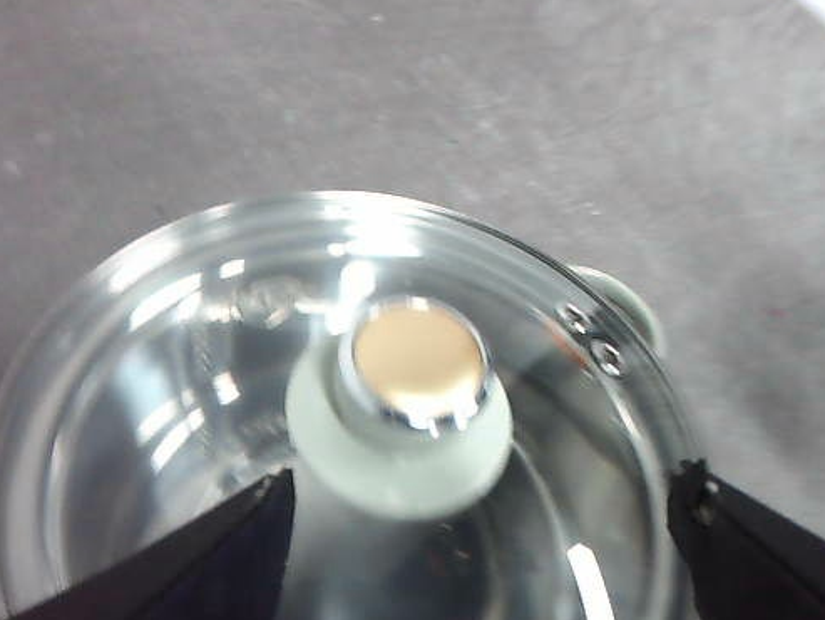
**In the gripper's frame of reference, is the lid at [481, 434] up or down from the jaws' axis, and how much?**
You'd move 1.6 in down.

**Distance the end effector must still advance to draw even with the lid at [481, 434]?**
It's 3.7 in.

